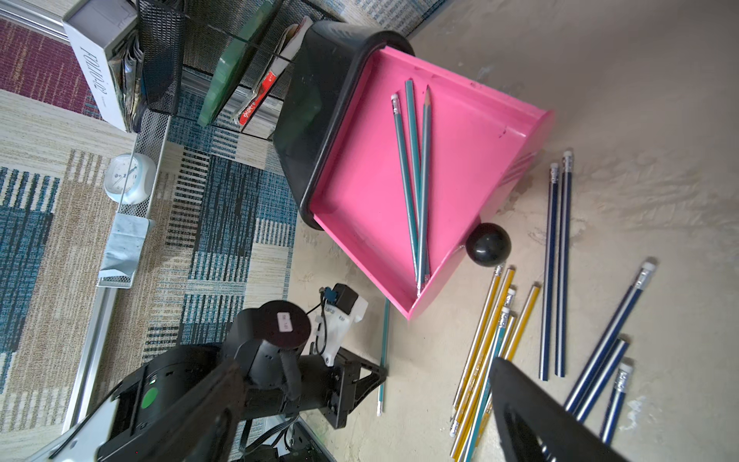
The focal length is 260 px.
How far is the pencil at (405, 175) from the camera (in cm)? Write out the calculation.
Physical span ~ 16.6 cm
Opposite edges: (394, 93), (419, 274)
Span in pixels = sqrt((419 - 394)**2 + (274 - 93)**2) = 183 px
Depth = focal length * physical span / span in pixels = 260 * 16.6 / 183 = 23.6 cm
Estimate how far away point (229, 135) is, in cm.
76.0
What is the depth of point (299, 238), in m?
0.76
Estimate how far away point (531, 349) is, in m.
0.25
